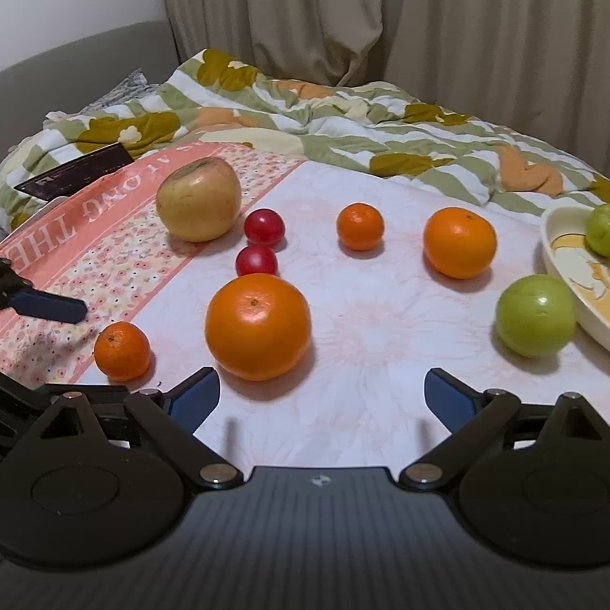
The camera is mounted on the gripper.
Query: Which way do you tap the big orange at 258,327, left or right in this view, to close the gap between it and the smaller green fruit at 608,229?
Options: right | left
Result: right
Query: After turning the image a quarter turn counterclockwise, would the smaller green fruit at 608,229 sit above or below the big orange at 258,327?
Options: below | above
Result: above
